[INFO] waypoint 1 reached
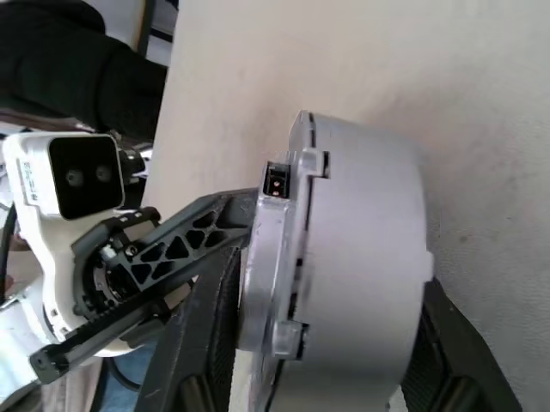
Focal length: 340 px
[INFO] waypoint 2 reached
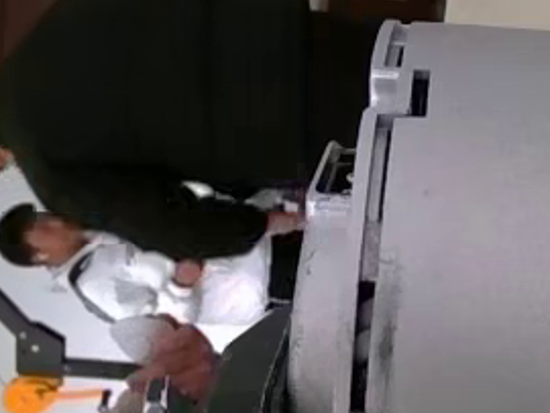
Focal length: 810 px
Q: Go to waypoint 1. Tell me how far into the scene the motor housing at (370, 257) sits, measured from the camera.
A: ~6.4 centimetres
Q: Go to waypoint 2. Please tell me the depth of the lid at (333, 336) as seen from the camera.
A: ~7.4 centimetres
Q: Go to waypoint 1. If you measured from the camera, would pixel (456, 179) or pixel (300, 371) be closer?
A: pixel (300, 371)
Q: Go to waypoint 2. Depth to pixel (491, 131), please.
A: ~7.9 centimetres
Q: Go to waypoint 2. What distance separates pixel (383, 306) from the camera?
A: ~6.9 centimetres
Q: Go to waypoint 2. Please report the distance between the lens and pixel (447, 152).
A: ~7.8 centimetres
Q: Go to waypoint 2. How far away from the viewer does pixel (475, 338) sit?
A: ~6.7 centimetres
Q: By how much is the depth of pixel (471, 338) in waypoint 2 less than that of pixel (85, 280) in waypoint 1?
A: 7.6 centimetres
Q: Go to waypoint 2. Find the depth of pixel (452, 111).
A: ~8.1 centimetres
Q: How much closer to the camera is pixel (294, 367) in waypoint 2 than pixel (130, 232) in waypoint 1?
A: 6.7 centimetres
